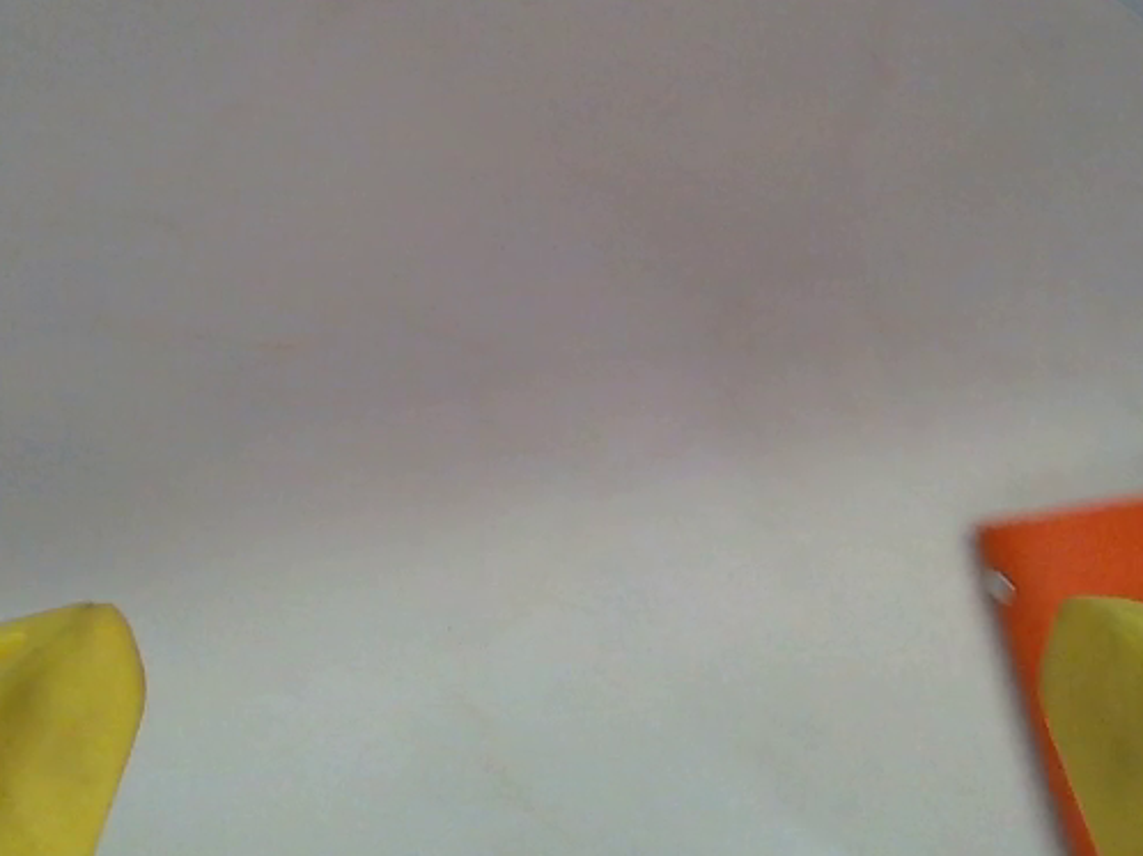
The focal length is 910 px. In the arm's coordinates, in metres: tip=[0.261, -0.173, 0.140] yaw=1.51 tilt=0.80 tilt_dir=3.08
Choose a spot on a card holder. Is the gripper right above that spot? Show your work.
Card holder: pixel (1134, 558)
Spot straight below the gripper: (589, 644)
Gap right in the image ≈ 0.124 m
Gap up in the image ≈ 0.017 m
Image right, in the arm's axes = (cos(yaw), sin(yaw)) = (cos(1.51), sin(1.51)) = (0.061, 0.998)
Image up, in the arm's axes = (-sin(yaw), cos(yaw)) = (-0.998, 0.061)
Move = gap right · image right + gap up · image up = 0.124 · (0.061, 0.998) + 0.017 · (-0.998, 0.061) = (-0.009, 0.125) m
New position = tip + move = (0.261, -0.173) + (-0.009, 0.125) = (0.252, -0.048) m
Length of the move = √((-0.009)² + 0.125²) = 0.125 m
Lined up (within 0.02 m)? 0.125 ≥ 0.02, so no
